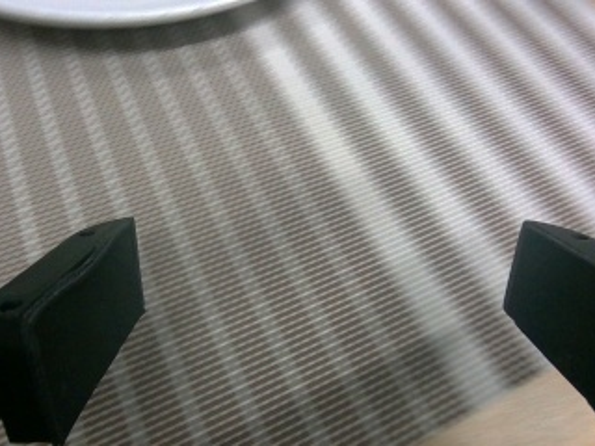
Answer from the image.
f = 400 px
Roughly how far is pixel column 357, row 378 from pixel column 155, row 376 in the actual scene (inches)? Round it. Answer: It's about 2 in.
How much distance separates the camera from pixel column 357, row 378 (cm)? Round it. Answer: The depth is 10 cm.
